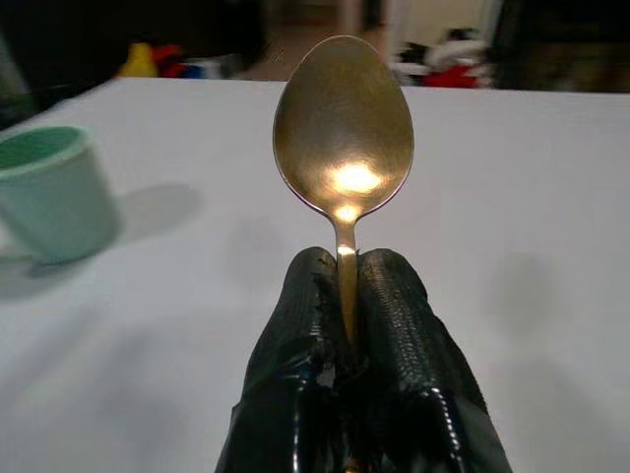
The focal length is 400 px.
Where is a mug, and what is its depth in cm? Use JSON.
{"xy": [44, 192], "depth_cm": 25.9}
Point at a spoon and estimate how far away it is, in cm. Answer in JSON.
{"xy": [344, 133], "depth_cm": 12.1}
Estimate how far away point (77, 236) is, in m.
0.285
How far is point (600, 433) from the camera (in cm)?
17.9
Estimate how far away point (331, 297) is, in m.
0.076
